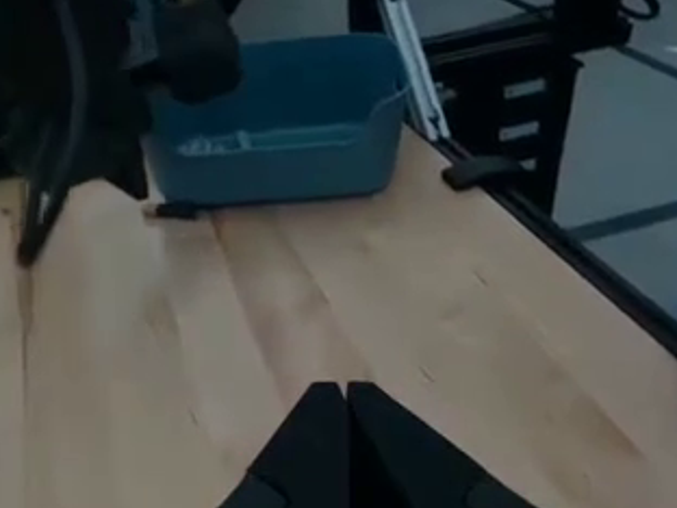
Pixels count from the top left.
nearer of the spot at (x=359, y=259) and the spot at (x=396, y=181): The spot at (x=359, y=259)
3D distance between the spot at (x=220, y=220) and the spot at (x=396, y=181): 13.8cm
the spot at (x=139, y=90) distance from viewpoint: 38.8cm
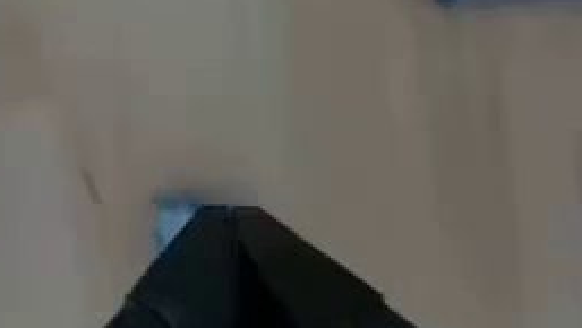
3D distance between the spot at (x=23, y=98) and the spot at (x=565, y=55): 11.0cm
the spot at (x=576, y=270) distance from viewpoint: 16.3cm
